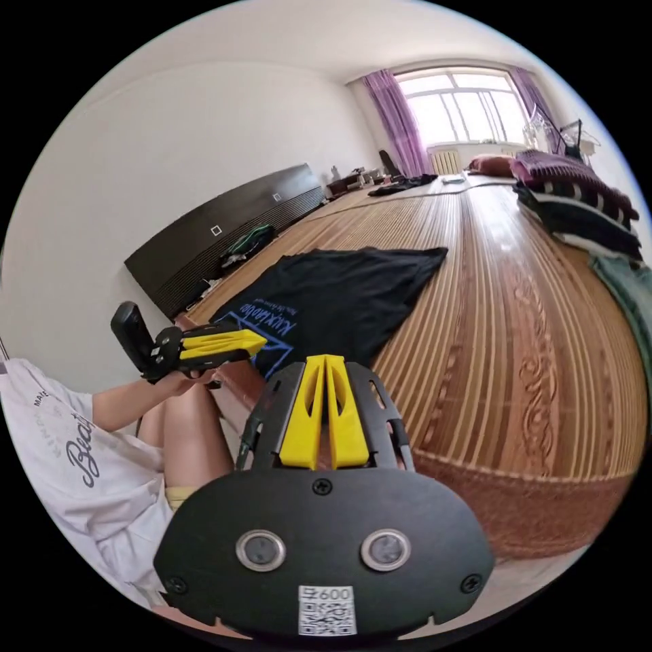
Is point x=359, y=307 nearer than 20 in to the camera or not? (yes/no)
yes

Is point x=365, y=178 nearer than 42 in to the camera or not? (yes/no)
no

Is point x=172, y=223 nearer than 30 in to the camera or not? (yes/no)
no

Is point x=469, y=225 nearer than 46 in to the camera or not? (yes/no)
yes

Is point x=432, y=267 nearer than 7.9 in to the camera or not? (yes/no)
no

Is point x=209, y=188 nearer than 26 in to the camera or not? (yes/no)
no

